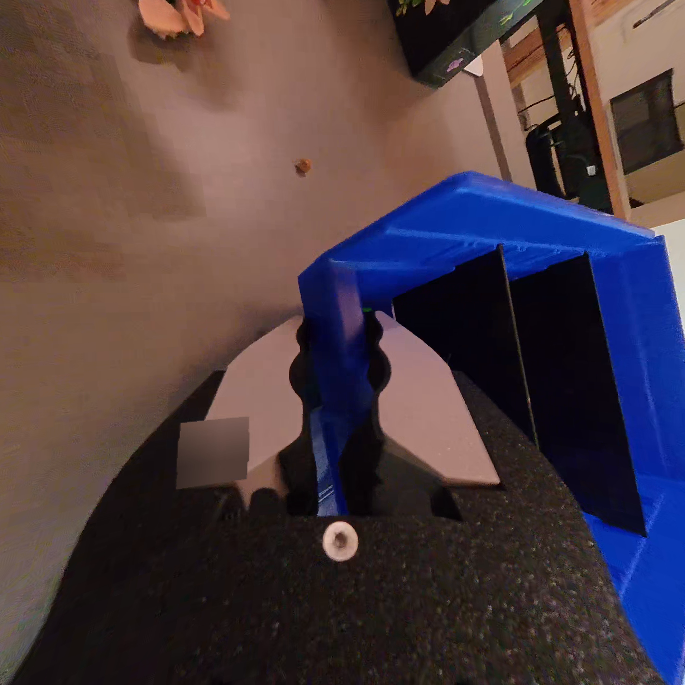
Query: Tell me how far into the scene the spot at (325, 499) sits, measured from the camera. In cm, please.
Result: 15.2 cm
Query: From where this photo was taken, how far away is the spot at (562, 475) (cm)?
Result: 22.9 cm
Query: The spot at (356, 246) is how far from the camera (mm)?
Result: 103 mm
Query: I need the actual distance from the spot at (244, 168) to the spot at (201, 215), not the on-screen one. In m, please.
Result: 0.039 m
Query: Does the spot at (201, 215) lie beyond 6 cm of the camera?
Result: yes
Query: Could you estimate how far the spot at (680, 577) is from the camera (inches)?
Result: 6.5 in
